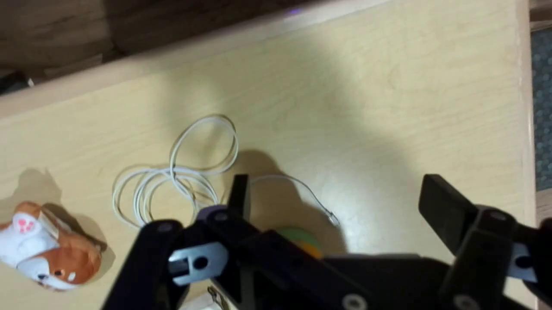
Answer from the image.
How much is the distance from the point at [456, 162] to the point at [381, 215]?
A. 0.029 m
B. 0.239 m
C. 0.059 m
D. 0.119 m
D
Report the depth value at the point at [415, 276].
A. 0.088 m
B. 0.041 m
A
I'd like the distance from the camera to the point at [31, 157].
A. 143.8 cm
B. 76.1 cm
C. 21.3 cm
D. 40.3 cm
D
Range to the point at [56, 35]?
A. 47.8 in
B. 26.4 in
A
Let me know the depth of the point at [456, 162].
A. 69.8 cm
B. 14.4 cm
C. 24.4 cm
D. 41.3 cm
D
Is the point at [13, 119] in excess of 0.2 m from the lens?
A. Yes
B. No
A
